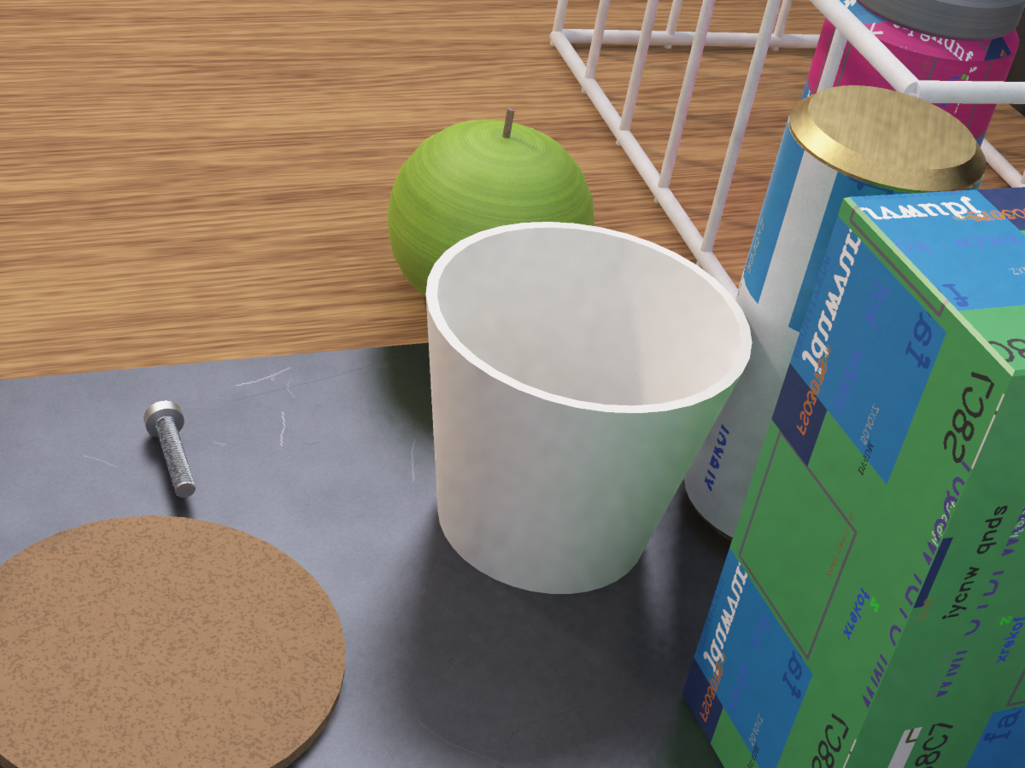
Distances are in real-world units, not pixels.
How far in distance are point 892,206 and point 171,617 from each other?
0.695ft

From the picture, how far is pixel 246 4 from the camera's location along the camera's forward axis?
0.737 m

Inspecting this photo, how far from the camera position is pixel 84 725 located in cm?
39.2

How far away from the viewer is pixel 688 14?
2.653 ft

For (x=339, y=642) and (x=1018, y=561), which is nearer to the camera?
(x=1018, y=561)

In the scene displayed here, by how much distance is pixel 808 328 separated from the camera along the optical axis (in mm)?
363

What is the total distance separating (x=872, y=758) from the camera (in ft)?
1.205

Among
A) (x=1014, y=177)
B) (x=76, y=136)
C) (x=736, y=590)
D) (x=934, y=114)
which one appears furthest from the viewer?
(x=1014, y=177)

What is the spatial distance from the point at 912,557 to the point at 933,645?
0.025m

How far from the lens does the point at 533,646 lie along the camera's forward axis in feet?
1.454

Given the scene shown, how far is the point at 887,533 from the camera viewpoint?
0.342 meters

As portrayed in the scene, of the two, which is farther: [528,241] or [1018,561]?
[528,241]

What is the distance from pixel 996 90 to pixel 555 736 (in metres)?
0.230

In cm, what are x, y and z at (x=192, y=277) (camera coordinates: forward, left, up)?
(55.8, 11.0, 3.6)

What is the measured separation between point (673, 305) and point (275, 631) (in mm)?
147

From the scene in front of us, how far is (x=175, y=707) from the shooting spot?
401 mm

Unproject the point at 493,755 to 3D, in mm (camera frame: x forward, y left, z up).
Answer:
(410, 5, -94)

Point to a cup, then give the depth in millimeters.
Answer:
(579,339), 489 millimeters
